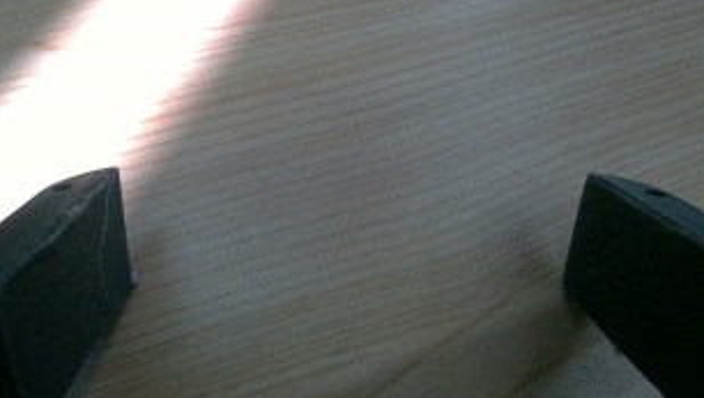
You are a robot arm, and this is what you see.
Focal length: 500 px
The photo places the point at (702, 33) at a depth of 5.3 in.
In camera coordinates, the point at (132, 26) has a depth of 4.8 in.
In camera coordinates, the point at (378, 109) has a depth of 4.6 in.
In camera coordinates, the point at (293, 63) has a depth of 4.8 in.
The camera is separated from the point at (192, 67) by 4.7 in.
